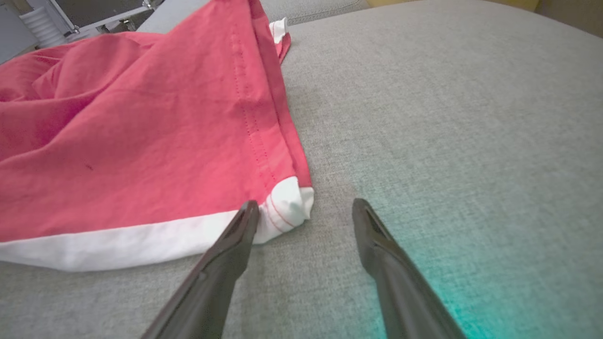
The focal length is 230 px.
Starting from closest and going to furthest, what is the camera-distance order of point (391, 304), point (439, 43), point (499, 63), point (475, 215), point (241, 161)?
1. point (391, 304)
2. point (475, 215)
3. point (241, 161)
4. point (499, 63)
5. point (439, 43)

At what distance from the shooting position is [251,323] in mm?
81

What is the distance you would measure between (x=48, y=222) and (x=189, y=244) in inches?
2.59

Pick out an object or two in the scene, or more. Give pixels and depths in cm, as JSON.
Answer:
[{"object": "garment", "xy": [142, 141], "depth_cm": 11.2}]

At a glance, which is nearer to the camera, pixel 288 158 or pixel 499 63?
pixel 288 158

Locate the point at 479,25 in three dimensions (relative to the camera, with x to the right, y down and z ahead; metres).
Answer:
(0.162, -0.149, 0.203)

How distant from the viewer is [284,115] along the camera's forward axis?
133 millimetres

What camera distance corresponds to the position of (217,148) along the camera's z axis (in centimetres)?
11.8

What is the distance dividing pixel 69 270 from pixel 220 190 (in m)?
0.072

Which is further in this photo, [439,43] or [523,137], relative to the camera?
[439,43]

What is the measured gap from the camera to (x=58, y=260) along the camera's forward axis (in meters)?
0.095

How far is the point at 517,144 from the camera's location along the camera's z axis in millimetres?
110

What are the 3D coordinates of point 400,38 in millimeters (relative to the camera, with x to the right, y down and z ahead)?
(85, -129, 196)

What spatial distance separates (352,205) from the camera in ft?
0.334

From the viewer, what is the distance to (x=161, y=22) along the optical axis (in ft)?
1.565

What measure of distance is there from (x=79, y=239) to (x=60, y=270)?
0.021 m

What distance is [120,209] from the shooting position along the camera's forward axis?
0.344 ft

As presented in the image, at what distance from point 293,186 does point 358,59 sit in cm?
13.5
